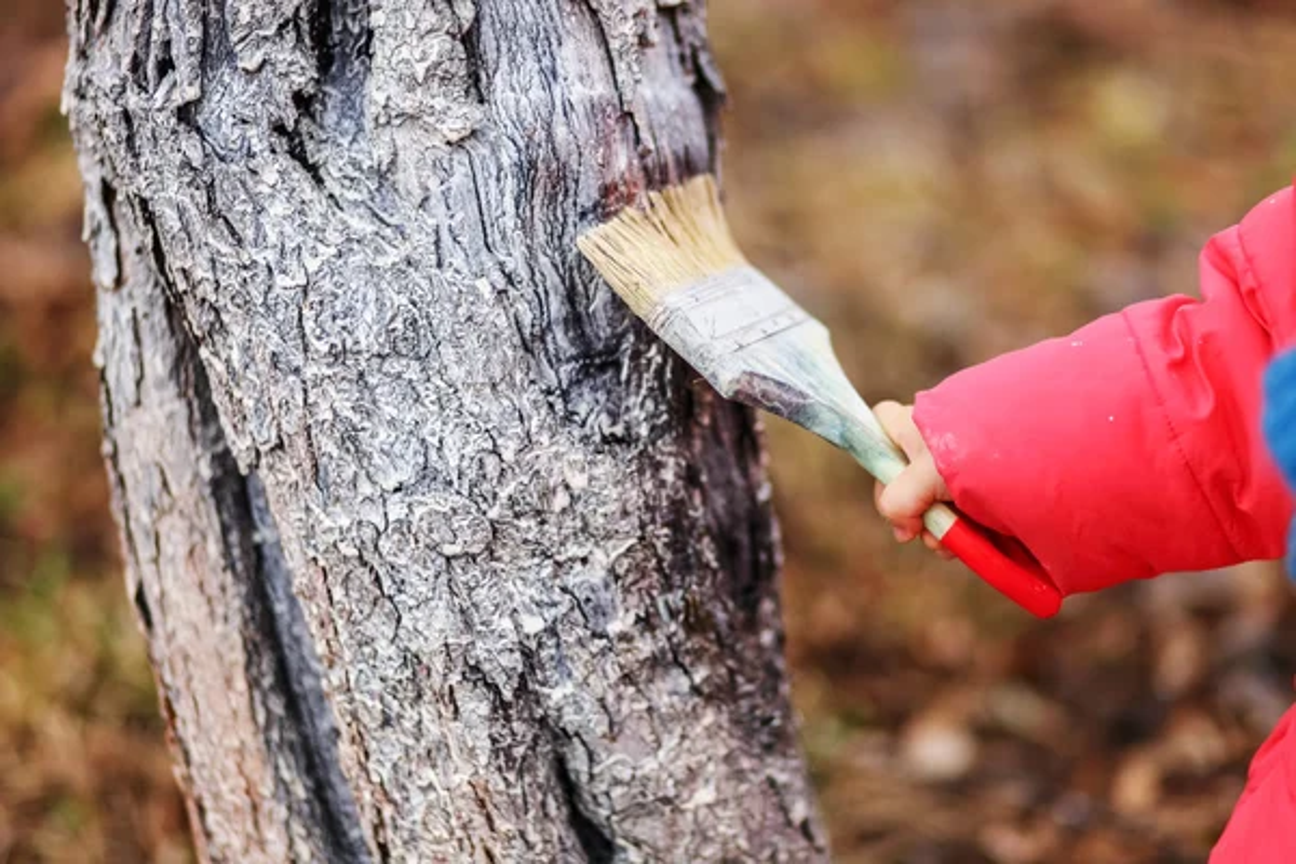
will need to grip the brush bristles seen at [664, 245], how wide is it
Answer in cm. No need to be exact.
I'd estimate 5 cm.

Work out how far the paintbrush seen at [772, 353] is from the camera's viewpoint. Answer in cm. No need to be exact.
Close to 73 cm.

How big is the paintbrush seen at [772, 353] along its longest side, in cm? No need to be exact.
Roughly 23 cm at its longest.

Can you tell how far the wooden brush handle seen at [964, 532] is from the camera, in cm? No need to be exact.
It's about 73 cm away.

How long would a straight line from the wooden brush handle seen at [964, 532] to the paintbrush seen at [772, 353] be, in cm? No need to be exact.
roughly 10 cm

